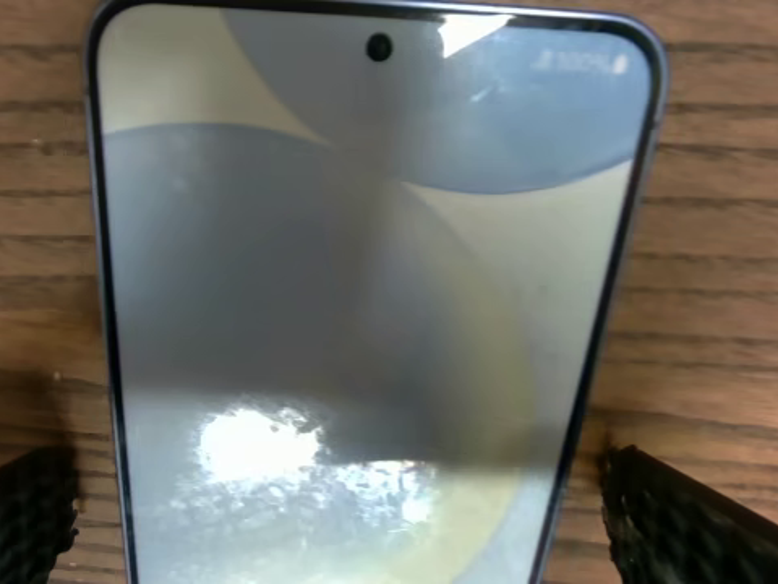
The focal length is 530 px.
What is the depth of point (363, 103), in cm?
7.1
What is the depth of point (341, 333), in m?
0.08
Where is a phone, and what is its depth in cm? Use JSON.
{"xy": [371, 159], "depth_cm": 7.4}
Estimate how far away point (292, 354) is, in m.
0.08
